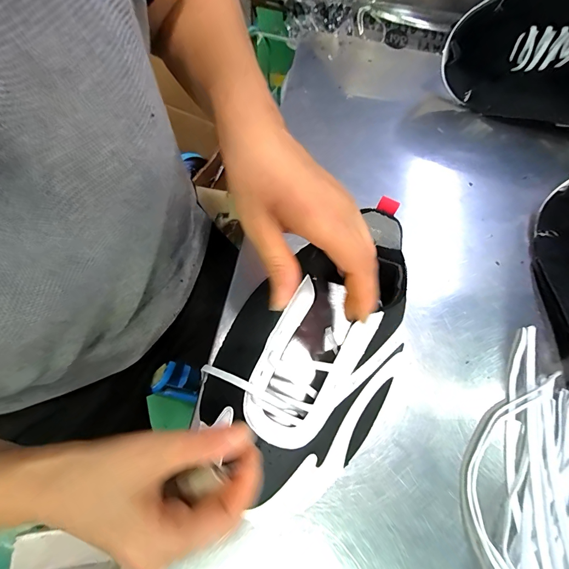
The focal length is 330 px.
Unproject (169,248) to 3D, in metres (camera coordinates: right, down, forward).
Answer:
(-0.106, -0.033, 0.301)

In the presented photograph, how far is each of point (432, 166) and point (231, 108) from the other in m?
0.305

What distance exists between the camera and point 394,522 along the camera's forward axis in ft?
0.887

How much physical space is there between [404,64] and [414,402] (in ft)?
1.541

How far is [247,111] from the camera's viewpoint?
214 millimetres

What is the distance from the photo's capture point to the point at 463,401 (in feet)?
1.002

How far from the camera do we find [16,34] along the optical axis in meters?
0.137

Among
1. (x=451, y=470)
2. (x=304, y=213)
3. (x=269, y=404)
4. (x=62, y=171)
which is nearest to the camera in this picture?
(x=62, y=171)

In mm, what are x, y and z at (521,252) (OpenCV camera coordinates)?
(267, -36, 372)

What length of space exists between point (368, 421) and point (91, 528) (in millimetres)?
207

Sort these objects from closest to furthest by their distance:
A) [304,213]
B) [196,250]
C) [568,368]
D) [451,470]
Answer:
[304,213] → [451,470] → [568,368] → [196,250]

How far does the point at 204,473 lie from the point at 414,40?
0.615 meters

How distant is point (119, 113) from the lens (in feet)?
0.567

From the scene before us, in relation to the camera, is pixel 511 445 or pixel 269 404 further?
pixel 511 445

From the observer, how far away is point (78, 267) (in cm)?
18.6

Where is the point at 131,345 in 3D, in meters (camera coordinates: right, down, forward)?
(-0.170, 0.067, 0.365)

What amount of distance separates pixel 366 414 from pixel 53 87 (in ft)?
0.980

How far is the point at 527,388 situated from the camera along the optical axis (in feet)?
1.031

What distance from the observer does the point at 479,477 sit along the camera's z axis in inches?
11.32

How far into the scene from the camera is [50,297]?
175 millimetres

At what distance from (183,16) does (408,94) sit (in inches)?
13.02

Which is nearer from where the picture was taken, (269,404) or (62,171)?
(62,171)

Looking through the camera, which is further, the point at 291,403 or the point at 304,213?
the point at 291,403
